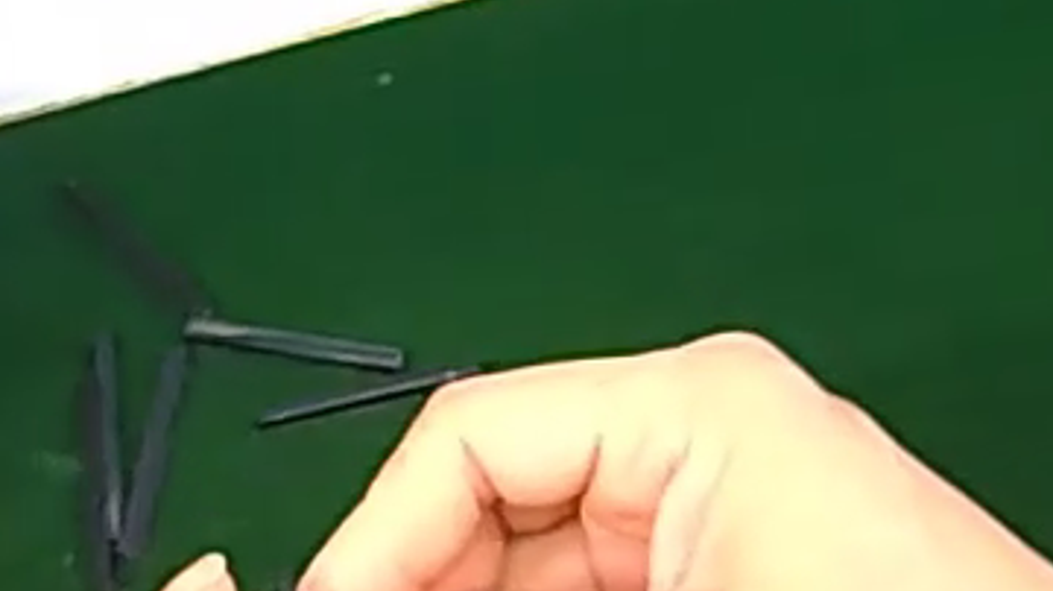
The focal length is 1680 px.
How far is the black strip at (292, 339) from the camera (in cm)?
33.2
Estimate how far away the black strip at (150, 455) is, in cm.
32.2
